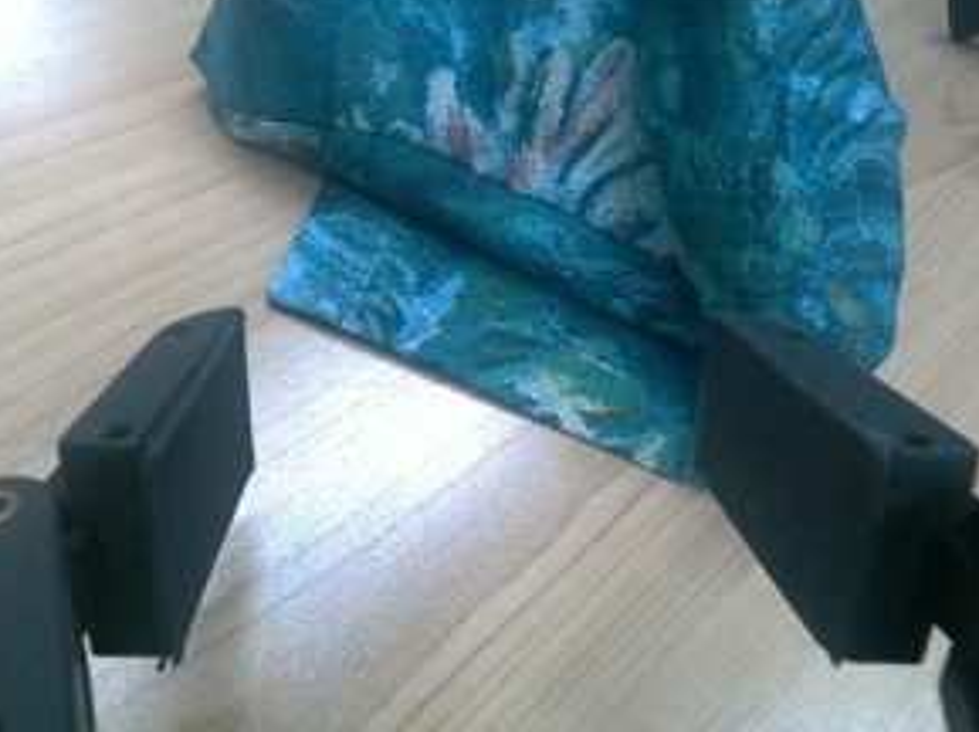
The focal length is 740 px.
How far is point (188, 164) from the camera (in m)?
0.168
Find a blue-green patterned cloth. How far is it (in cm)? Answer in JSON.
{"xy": [587, 106], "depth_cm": 16.1}
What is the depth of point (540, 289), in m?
0.161
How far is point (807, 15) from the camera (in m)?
0.130
